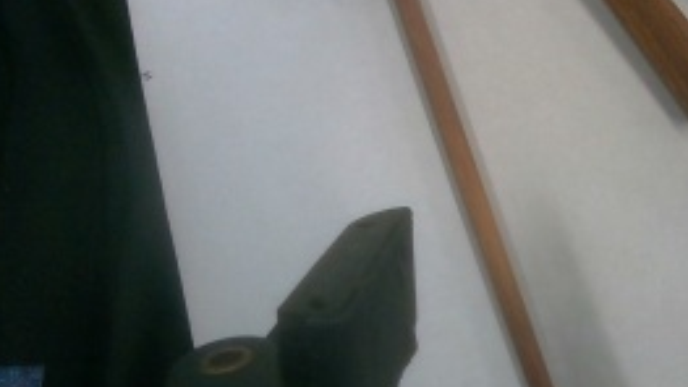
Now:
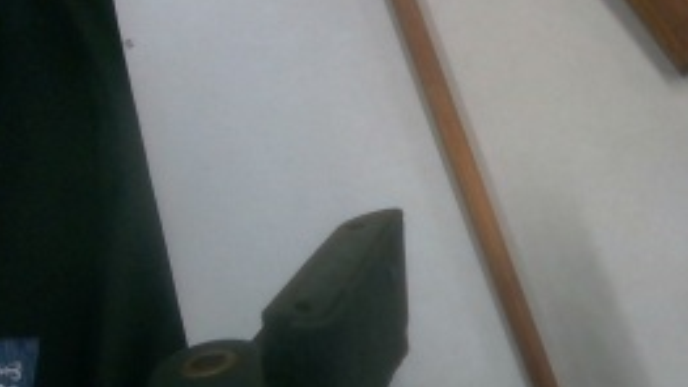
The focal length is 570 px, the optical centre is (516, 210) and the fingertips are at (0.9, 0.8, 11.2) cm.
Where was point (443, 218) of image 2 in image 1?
[447, 231]
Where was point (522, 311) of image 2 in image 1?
[523, 324]
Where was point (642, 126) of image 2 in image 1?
[651, 169]
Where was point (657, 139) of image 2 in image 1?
[666, 182]
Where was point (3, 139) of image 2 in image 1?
[13, 164]
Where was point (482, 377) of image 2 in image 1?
out of view
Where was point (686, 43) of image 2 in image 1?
out of view
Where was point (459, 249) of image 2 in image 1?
[462, 261]
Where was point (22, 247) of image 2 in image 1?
[29, 272]
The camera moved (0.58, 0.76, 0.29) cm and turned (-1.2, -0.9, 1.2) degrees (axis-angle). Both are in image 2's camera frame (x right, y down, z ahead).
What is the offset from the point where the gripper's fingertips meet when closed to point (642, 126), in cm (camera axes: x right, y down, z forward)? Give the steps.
In image 1: (651, 169)
Lens distortion: small
Without the rotation = (651, 169) rotated by (1.2, 0.9, -1.2) degrees = (660, 154)
Shift in y = 154 - 126 = 28 px
Pixels from centre = 154 - 210 = -56 px
Depth = (focal length * move down - pixels from centre * move ahead) / shift = (570 * 0.76 - (-56) * 0.29) / 28 = (433.2 - (-16.24)) / 28 = 449.44 / 28 = 16.1 cm
Right of the camera = (x - centre x) * depth / focal length = (642 - 516) * 16.1 / 570 = 3.6 cm
Down from the camera = (y - centre y) * depth / focal length = (126 - 210) * 16.1 / 570 = -2.4 cm
Offset = (right, down, depth) - fingertips = (3.6, -2.4, 16.1) - (0.9, 0.8, 11.2) = (2.7, -3.2, 4.9) cm
If I closed now, would that point be between the fingertips? no
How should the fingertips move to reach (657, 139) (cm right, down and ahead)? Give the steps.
In image 1: (666, 182)
Lens distortion: small
Without the rotation = (666, 182) rotated by (1.2, 0.9, -1.2) degrees = (675, 167)
Shift in y = 167 - 139 = 28 px
Pixels from centre = 167 - 210 = -43 px
Depth = (focal length * move down - pixels from centre * move ahead) / shift = (570 * 0.76 - (-43) * 0.29) / 28 = (433.2 - (-12.47)) / 28 = 445.67 / 28 = 15.9 cm
Right of the camera = (x - centre x) * depth / focal length = (657 - 516) * 15.9 / 570 = 3.9 cm
Down from the camera = (y - centre y) * depth / focal length = (139 - 210) * 15.9 / 570 = -2.0 cm
Offset = (right, down, depth) - fingertips = (3.9, -2.0, 15.9) - (0.9, 0.8, 11.2) = (3.0, -2.8, 4.7) cm
If I closed now, would that point be between the fingertips? no
